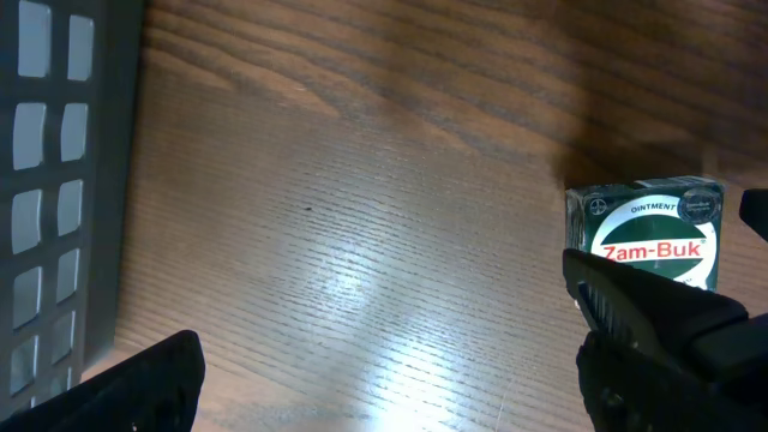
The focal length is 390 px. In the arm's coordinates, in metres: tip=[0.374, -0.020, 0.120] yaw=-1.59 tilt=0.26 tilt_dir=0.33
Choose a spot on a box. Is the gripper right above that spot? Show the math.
Box: at (654, 231)
Spot straight below the gripper: (405, 229)
Error right in the picture ~ 0.120 m
Error up in the picture ~ 0.010 m
Picture right, in the arm's axes = (cos(yaw), sin(yaw)) = (cos(-1.59), sin(-1.59)) = (-0.019, -1.000)
Picture up, in the arm's axes = (-sin(yaw), cos(yaw)) = (1.000, -0.019)
Move = error right * picture right + error up * picture up = 0.120 * (-0.019, -1.000) + 0.010 * (1.000, -0.019) = (0.008, -0.120) m
Goal = tip + move = (0.374, -0.020) + (0.008, -0.120) = (0.382, -0.140) m
Distance to move = sqrt(0.008**2 + (-0.120)**2) = 0.120 m
Lined up (within 0.02 m)? 0.120 >= 0.02, so no
